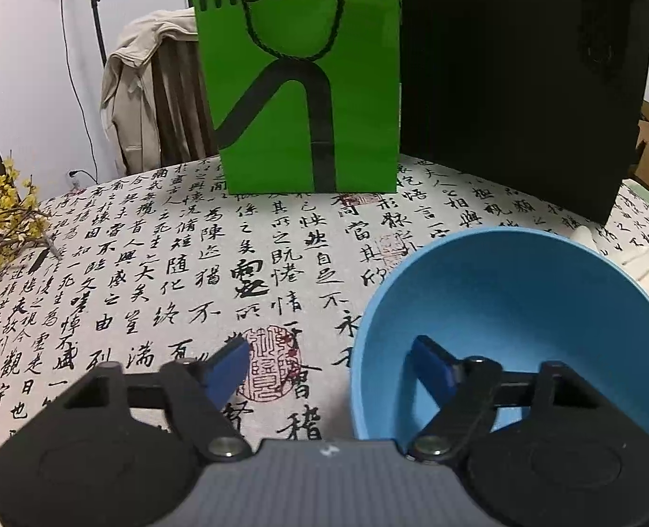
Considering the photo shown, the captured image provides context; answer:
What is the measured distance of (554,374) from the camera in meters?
0.085

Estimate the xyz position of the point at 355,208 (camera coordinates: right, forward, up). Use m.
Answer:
(0.029, 0.325, 0.051)

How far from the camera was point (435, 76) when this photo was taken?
12.69 inches

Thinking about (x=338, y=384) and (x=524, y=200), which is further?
(x=524, y=200)

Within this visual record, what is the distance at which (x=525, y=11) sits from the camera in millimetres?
219

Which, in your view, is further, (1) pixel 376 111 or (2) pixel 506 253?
(1) pixel 376 111

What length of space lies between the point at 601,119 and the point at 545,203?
113 millimetres

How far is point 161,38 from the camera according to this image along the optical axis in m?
0.778

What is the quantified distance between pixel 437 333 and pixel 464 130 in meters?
0.261

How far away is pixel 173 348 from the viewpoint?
0.216 m

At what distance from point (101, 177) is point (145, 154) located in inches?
31.24

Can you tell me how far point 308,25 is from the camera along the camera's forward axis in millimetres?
242

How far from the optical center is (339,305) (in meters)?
0.237

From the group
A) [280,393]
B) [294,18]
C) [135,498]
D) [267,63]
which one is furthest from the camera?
[267,63]

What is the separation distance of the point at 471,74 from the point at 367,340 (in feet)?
1.014

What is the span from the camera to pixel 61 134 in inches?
46.07

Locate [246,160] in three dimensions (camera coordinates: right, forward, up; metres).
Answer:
(-0.077, 0.335, 0.102)

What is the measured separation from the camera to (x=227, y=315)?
0.775 ft

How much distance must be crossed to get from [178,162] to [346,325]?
100.4 centimetres

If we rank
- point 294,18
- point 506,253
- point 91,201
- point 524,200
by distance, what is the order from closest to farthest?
point 506,253
point 294,18
point 524,200
point 91,201

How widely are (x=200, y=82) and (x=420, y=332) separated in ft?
3.366

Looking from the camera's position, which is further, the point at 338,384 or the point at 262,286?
the point at 262,286

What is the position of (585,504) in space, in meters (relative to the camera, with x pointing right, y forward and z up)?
(0.042, 0.035, -0.040)
